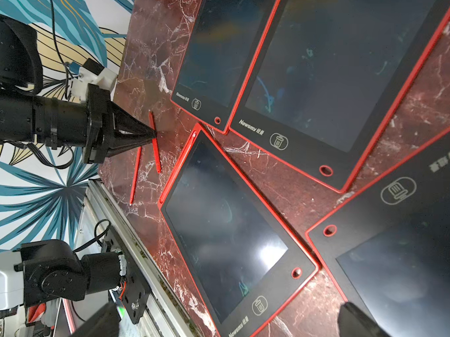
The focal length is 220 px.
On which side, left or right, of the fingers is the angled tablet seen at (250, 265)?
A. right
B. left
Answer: A
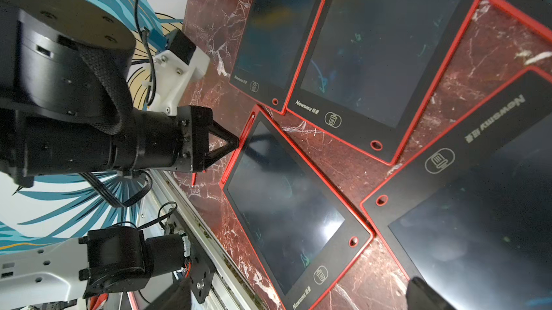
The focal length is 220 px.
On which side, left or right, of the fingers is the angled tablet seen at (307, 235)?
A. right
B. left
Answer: A
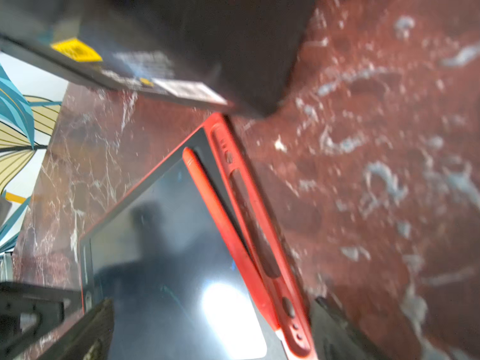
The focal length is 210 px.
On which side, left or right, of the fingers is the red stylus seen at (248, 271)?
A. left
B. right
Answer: B
